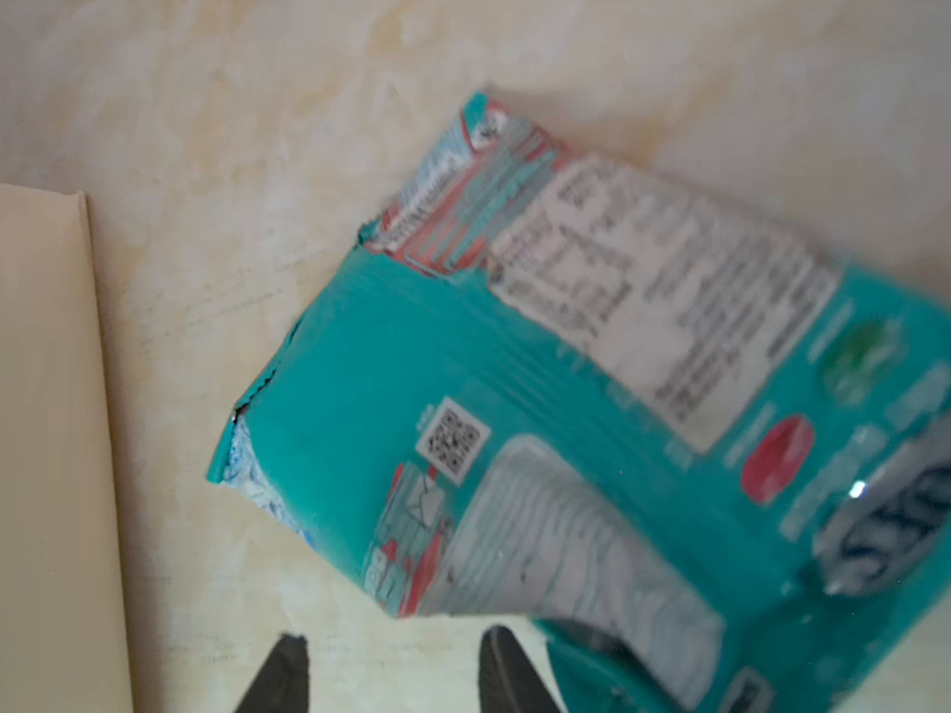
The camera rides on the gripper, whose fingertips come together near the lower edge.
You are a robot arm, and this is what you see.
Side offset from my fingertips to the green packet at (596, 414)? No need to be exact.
4 cm to the right.
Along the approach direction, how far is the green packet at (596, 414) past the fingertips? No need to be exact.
3 cm.
